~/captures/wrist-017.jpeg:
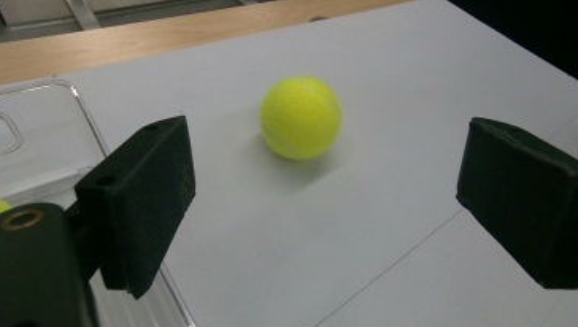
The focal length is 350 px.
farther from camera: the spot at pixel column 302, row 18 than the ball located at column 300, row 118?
Yes.
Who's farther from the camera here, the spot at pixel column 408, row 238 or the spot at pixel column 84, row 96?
The spot at pixel column 84, row 96 lies farther out.
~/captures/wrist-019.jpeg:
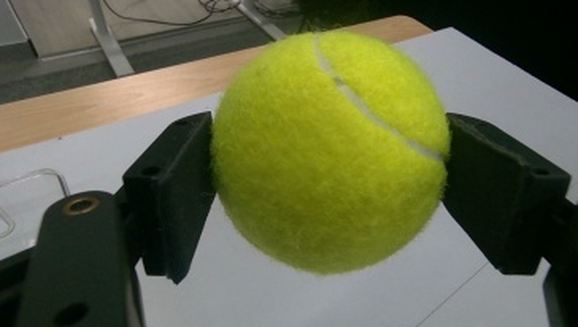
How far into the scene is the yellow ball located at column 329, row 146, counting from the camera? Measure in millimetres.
80 mm, roughly.
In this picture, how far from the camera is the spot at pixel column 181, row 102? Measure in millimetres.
Approximately 408 mm.
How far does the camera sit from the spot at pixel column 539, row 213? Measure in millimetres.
75 mm or so.
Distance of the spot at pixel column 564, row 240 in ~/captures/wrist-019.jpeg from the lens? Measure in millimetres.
Its depth is about 72 mm.
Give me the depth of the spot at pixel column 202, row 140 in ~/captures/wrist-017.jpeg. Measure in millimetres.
About 292 mm from the camera.
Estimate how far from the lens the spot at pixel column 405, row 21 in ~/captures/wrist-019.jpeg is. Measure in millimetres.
Somewhere near 643 mm.
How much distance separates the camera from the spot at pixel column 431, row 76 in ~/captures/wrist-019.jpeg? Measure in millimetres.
Somewhere near 470 mm.
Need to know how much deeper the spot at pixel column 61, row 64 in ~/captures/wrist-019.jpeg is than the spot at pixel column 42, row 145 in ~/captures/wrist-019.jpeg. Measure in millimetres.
Close to 1215 mm.
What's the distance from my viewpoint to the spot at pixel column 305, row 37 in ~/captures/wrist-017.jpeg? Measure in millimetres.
I'd estimate 434 mm.
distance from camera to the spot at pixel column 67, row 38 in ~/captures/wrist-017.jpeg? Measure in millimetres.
Roughly 391 mm from the viewpoint.
